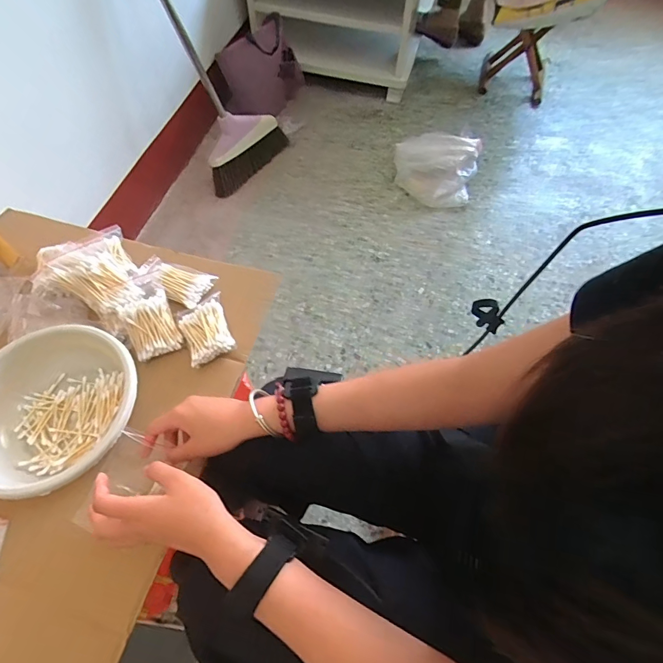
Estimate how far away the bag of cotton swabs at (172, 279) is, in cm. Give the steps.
Opposite edges: (137, 270), (208, 293)
Real size ≈ 11.0 cm
Apparent size = √((208 - 137)² + (293 - 270)²) = 75 px
Focal length ≈ 380 px
Depth = focal length × real size / apparent size = 380 × 11.0 / 75 = 55.7 cm
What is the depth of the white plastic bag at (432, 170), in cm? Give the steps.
Opposite edges: (395, 168), (477, 168)
Real size ≈ 28.3 cm
Apparent size = 477 - 395 = 82 px
Depth = focal length × real size / apparent size = 380 × 28.3 / 82 = 131.1 cm
